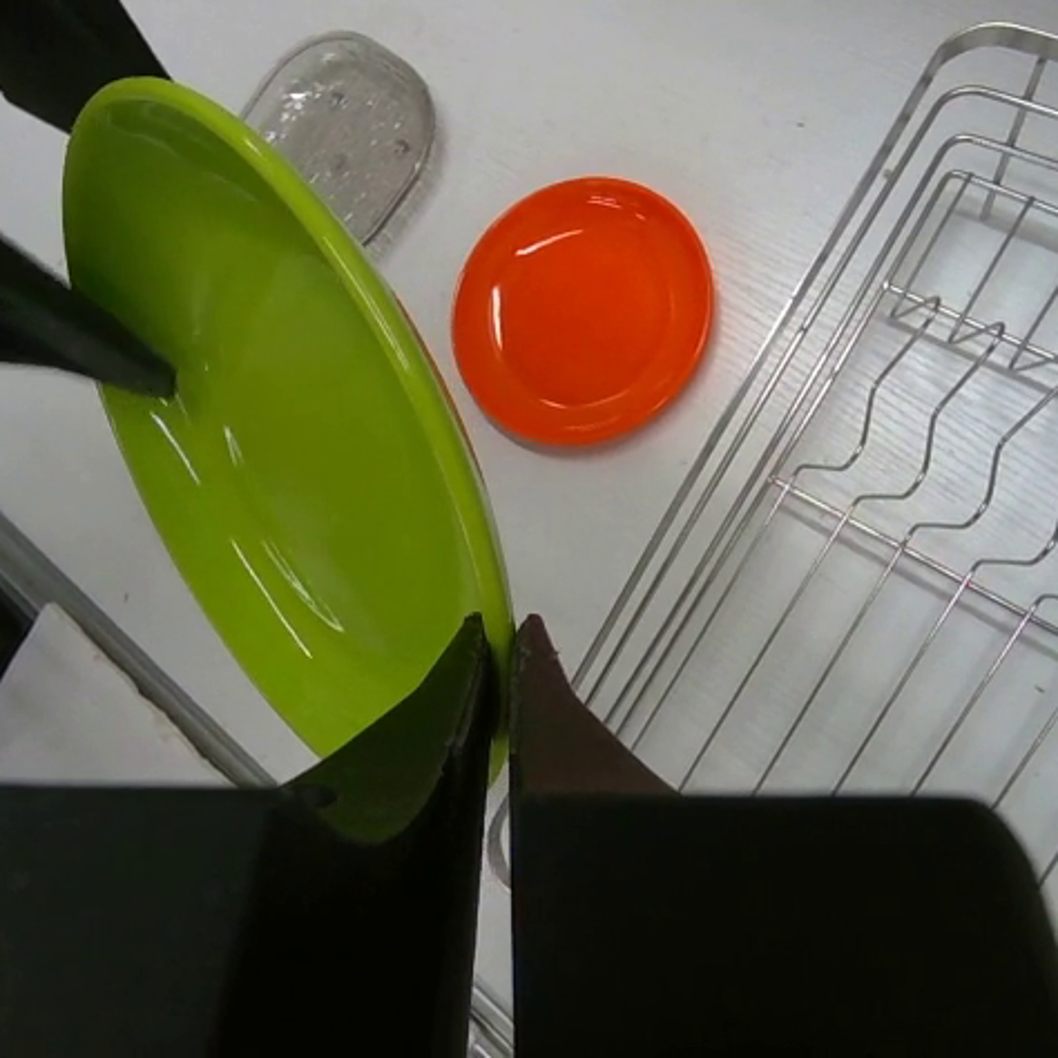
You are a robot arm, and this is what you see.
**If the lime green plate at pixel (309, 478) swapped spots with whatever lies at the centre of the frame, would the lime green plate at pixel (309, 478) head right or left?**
right

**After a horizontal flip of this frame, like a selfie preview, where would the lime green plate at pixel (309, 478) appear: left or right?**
right

